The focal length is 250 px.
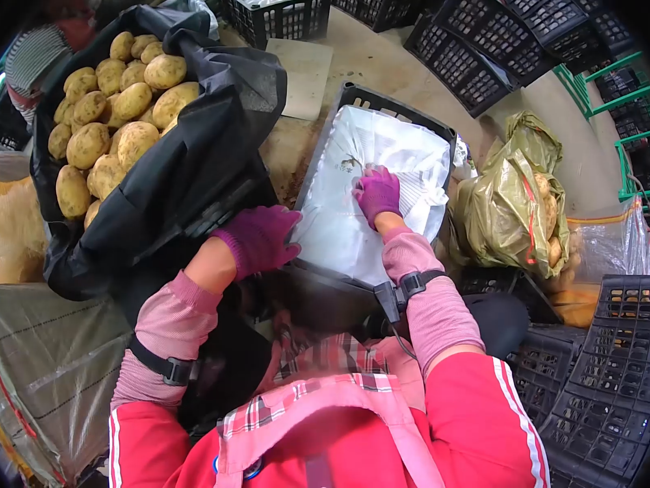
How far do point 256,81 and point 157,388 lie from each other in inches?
14.52

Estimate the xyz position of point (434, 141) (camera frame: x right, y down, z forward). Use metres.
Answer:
(0.273, -0.259, 0.545)

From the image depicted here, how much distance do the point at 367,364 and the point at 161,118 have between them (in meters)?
0.559

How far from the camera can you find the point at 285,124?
0.788 m

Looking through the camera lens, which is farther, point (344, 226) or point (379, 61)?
point (379, 61)

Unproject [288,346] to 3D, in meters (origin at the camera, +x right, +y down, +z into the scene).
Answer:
(-0.070, 0.197, 0.449)

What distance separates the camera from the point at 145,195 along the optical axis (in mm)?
217

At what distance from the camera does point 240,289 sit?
20.43 inches

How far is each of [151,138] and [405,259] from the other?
408 millimetres

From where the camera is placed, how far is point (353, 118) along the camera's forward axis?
0.576 metres

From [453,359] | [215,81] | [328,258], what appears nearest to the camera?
[215,81]

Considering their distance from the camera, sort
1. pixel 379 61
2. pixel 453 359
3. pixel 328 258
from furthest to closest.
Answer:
pixel 379 61
pixel 328 258
pixel 453 359

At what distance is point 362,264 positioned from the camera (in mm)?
539

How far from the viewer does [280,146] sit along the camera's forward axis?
78.7 centimetres

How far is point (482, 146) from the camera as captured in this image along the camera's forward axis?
88.5 centimetres

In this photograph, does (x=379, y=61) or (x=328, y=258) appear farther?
(x=379, y=61)

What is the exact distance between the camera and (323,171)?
0.571 metres

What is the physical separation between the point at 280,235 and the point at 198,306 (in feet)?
0.453

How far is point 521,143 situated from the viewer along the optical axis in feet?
2.324

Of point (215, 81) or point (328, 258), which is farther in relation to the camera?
point (328, 258)

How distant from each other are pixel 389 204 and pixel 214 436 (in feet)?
1.563

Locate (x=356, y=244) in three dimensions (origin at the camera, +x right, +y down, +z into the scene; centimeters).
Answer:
(6.9, 0.2, 54.7)

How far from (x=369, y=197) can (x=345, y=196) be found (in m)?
0.098
